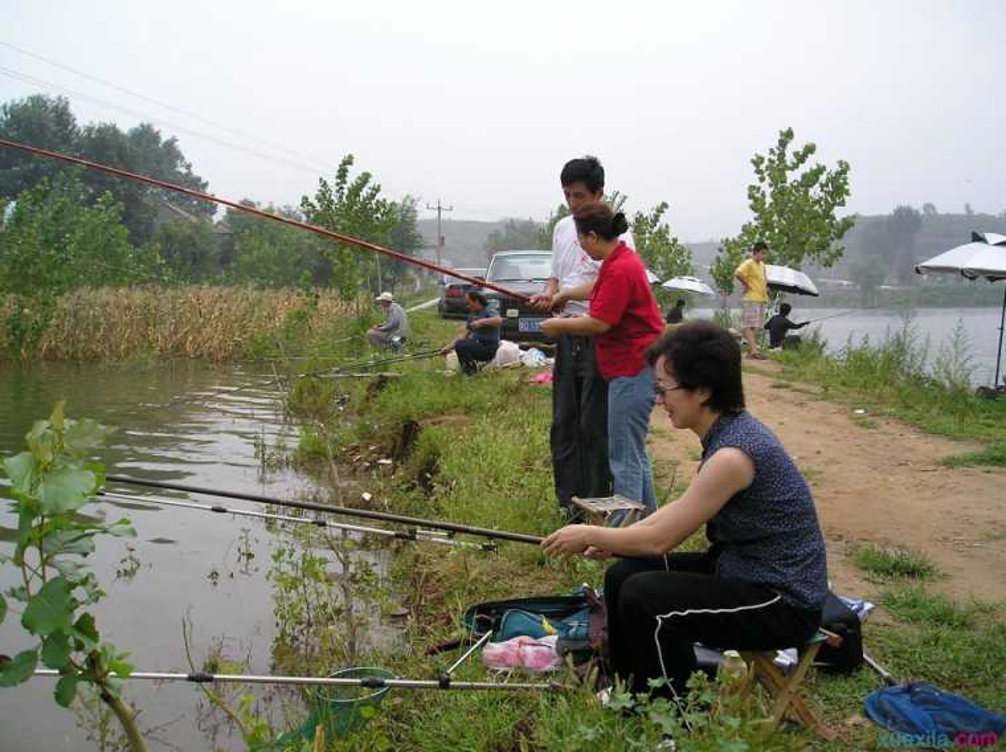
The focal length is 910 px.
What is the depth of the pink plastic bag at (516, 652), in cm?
364.3
